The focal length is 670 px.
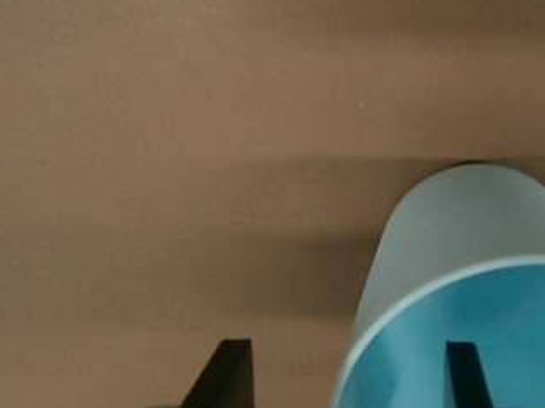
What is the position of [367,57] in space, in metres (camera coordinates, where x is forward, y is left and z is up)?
(0.182, -0.026, 0.041)

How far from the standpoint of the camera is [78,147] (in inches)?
8.05

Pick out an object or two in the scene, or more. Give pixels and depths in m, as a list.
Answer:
- cup (521, 298): 0.201 m

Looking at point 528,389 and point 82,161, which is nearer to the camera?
point 528,389

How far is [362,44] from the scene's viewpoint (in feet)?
0.594

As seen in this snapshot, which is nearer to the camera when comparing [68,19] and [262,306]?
[68,19]

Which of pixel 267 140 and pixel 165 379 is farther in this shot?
pixel 165 379

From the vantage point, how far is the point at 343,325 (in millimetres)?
213

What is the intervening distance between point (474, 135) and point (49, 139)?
0.122 m

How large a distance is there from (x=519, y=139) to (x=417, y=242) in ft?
0.204

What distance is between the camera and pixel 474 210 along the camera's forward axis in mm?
146

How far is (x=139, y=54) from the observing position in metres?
0.192

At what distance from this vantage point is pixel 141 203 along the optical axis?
20.8 centimetres

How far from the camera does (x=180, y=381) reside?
228mm

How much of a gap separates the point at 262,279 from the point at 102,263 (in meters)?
0.048

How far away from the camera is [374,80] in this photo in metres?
0.184

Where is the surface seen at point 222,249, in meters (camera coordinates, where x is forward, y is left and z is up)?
(0.210, 0.014, -0.013)

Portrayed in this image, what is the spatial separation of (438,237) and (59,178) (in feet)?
0.393
